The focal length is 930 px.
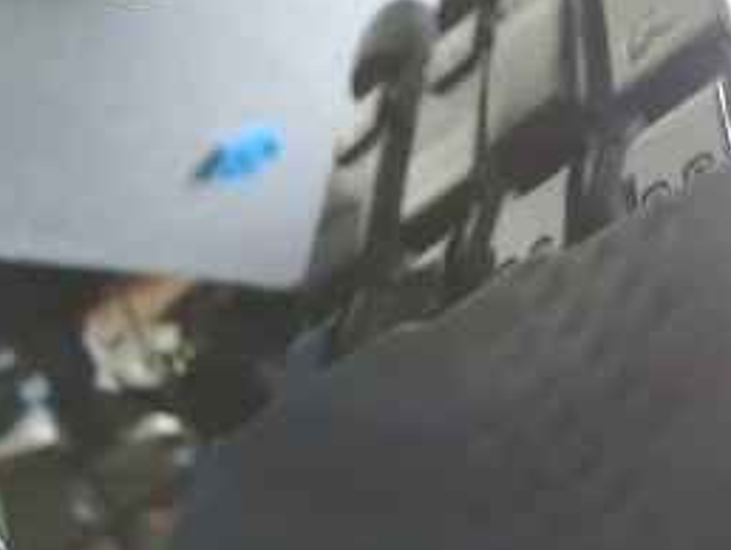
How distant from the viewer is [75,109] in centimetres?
42.5

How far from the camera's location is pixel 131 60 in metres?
0.412

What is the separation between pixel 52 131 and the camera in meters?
0.431

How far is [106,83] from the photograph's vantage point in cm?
41.8

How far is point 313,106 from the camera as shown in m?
0.560

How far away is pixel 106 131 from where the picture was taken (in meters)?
0.458

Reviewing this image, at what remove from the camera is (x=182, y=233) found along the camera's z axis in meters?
0.643
